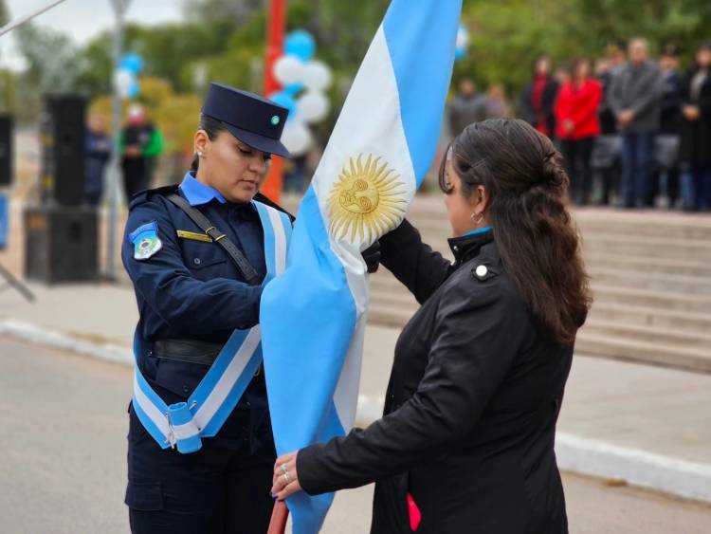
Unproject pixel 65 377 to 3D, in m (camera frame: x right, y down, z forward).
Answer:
(-2.32, 0.89, 9.52)

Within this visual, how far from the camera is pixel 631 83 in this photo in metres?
14.0

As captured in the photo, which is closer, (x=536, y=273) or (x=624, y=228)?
(x=536, y=273)

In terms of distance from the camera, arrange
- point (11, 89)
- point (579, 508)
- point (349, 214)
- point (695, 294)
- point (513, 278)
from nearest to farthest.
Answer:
point (513, 278) < point (349, 214) < point (579, 508) < point (695, 294) < point (11, 89)

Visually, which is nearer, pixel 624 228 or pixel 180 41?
pixel 624 228

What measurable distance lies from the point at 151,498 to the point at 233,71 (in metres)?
54.9

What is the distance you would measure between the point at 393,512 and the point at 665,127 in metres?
12.4

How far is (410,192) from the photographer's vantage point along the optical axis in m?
3.23

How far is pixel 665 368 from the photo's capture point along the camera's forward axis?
9.49m

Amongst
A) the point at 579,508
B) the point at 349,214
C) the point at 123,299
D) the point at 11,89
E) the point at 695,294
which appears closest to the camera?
the point at 349,214

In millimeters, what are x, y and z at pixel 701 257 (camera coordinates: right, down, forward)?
(3318, -91, 11391)

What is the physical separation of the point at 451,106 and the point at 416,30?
604 inches

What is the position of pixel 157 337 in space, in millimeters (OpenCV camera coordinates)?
(-556, 197, 3348)

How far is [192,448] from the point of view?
128 inches

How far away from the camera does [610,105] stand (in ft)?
48.7

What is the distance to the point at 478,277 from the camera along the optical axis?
2.62m

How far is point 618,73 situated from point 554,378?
1214cm

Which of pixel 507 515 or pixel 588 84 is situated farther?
pixel 588 84

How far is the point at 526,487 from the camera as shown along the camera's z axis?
8.89ft

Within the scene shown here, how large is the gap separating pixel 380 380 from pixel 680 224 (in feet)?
15.1

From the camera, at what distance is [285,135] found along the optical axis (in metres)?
17.1

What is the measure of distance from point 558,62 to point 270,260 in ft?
85.7

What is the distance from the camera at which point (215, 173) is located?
3.37m
